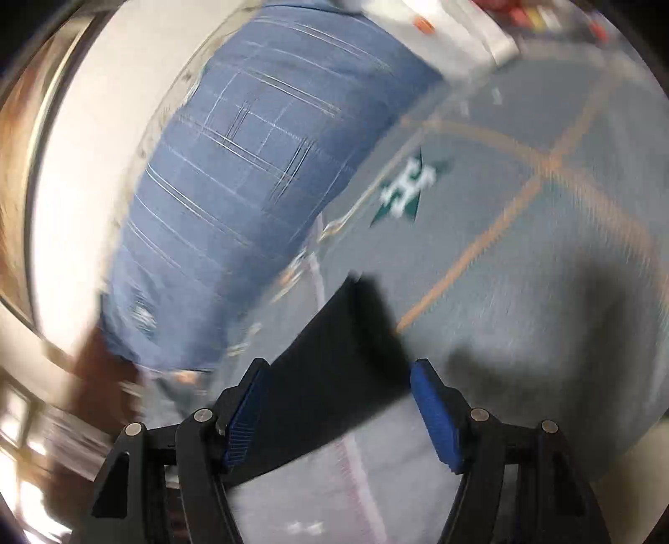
real distance the surface at (231, 288) to the surface at (461, 445): 56.4 centimetres
direct distance the pants @ (334, 359)–the surface at (335, 91): 45.1 centimetres
the pants @ (334, 359) camera depth: 21.0 centimetres
distance from camera to the surface at (461, 445): 6.0 centimetres
